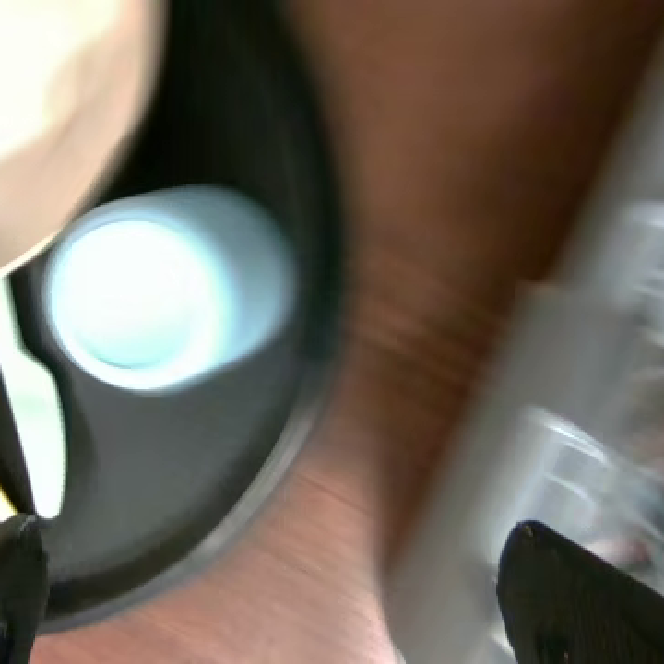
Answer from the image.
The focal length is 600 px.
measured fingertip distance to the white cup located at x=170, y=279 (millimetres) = 96
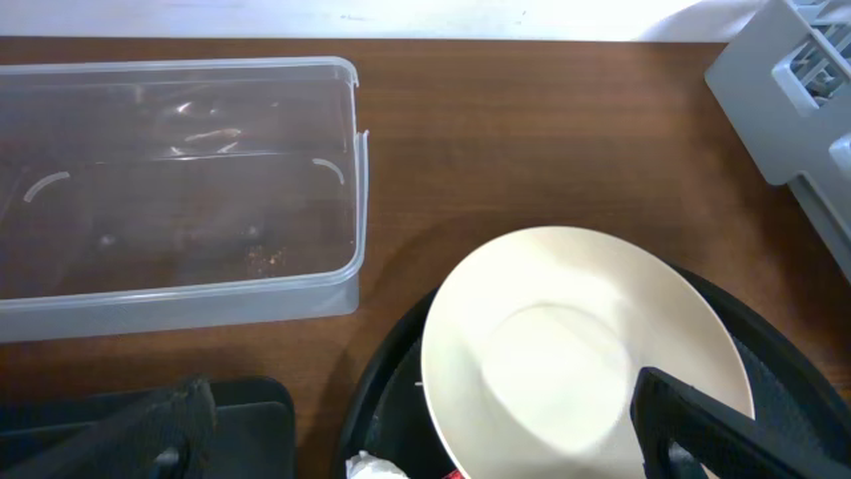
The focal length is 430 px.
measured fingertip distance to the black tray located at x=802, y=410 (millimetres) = 365
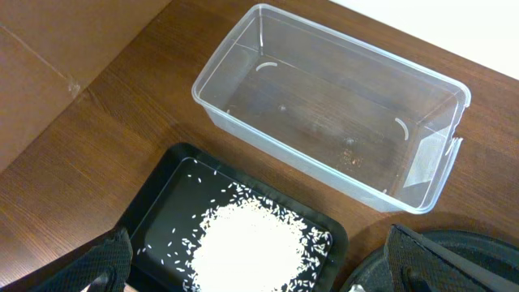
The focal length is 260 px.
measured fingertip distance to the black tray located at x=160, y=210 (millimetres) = 325
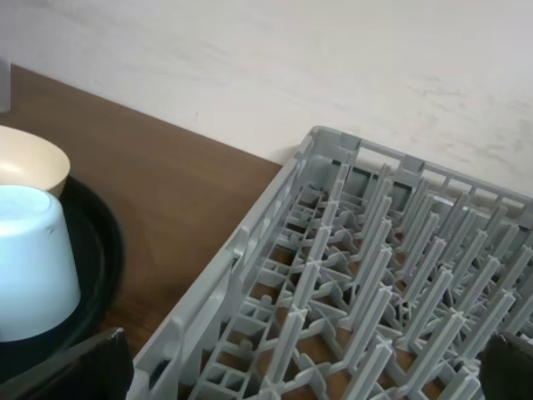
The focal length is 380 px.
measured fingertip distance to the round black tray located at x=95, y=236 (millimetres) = 332
